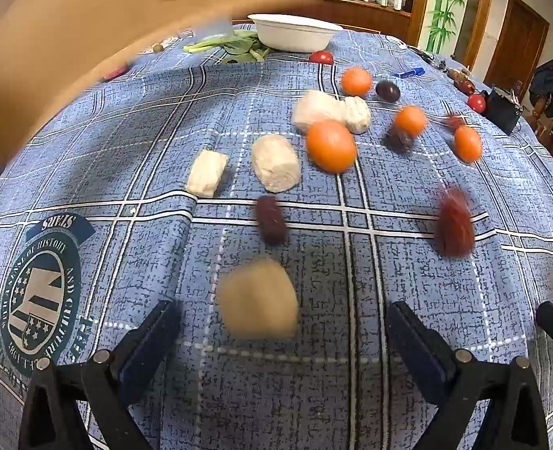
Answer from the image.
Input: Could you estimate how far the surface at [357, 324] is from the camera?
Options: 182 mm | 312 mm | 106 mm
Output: 106 mm
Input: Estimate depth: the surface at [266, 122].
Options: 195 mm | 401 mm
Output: 195 mm
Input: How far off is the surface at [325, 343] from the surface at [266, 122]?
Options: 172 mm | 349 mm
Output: 172 mm
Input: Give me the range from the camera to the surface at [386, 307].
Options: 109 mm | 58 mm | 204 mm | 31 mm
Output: 109 mm
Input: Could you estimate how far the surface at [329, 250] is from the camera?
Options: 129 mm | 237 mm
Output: 129 mm
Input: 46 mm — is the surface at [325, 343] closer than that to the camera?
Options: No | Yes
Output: No
